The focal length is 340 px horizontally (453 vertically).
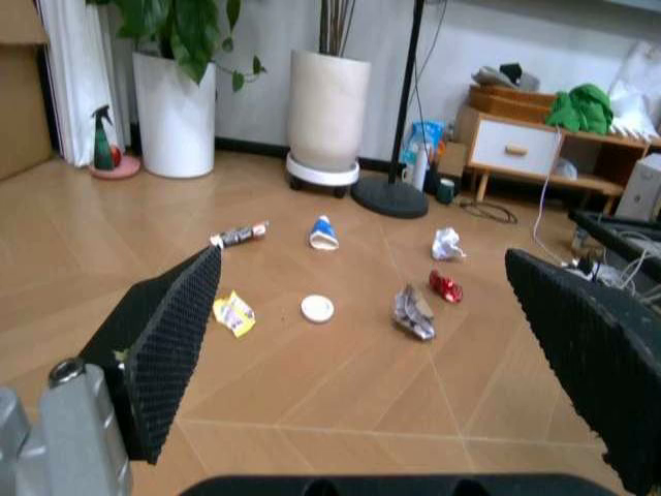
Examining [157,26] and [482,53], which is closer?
[157,26]

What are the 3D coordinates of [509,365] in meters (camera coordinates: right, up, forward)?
(0.515, -0.240, 0.926)

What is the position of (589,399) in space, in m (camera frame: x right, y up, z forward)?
(0.072, -0.030, 0.089)

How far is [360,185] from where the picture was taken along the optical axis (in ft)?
5.80

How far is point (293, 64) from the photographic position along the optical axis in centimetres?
159.2

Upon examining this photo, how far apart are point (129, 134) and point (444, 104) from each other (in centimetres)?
188.6

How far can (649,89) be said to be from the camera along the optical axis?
2.07 metres

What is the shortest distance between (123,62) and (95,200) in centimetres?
70.4

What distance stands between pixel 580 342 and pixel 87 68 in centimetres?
191.5

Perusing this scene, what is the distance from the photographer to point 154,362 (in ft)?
0.23

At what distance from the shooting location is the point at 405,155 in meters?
2.02

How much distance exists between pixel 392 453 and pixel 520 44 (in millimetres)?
2122

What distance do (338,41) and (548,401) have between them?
1.38 m

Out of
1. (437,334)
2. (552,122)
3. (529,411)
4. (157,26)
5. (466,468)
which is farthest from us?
(552,122)

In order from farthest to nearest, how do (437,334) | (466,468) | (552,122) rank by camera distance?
(552,122) → (437,334) → (466,468)

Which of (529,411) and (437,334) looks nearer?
(529,411)

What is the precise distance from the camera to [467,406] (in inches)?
31.24

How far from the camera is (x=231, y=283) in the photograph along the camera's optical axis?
1.03 meters

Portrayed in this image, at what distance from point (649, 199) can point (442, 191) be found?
109.9 cm

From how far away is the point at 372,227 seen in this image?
1.50 m

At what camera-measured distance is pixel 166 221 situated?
1.29 metres

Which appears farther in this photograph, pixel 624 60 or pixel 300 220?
pixel 624 60

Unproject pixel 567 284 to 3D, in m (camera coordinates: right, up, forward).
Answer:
(0.072, -0.007, 0.097)
